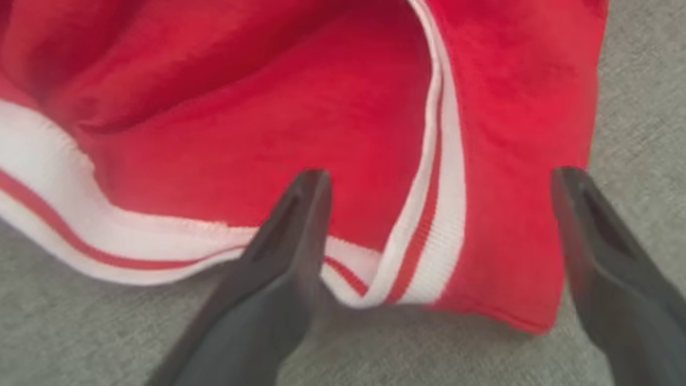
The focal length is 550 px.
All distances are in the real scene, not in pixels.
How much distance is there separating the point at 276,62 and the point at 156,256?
57 millimetres

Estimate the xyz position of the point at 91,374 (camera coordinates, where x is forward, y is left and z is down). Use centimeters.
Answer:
(13.6, 5.4, 3.9)

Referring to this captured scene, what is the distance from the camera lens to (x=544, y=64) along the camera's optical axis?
13.3cm

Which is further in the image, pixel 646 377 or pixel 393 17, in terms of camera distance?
pixel 393 17

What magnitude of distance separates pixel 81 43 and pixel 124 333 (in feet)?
0.224

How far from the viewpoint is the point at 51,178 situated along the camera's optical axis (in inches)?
5.31

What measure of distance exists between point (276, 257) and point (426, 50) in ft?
0.247

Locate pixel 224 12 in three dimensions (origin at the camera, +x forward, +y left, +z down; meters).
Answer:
(0.137, 0.028, -0.044)

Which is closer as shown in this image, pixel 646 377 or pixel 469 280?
pixel 646 377

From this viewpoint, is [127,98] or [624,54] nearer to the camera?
[127,98]

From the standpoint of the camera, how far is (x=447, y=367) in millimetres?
137

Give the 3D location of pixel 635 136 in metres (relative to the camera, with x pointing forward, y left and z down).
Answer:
(0.158, -0.090, -0.017)

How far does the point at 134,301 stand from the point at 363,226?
0.055 meters

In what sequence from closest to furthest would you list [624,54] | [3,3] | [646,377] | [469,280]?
[646,377] < [469,280] < [3,3] < [624,54]

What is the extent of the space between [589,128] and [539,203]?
0.083ft

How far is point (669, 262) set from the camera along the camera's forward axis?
0.482 ft

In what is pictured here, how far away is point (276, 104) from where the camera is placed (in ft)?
0.496

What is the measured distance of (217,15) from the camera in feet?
0.452

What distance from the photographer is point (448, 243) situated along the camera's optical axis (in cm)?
11.4

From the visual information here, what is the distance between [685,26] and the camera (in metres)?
0.173

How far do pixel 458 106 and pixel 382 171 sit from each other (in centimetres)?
2.7

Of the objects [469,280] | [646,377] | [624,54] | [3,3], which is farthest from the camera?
[624,54]

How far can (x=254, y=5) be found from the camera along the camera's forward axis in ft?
0.449
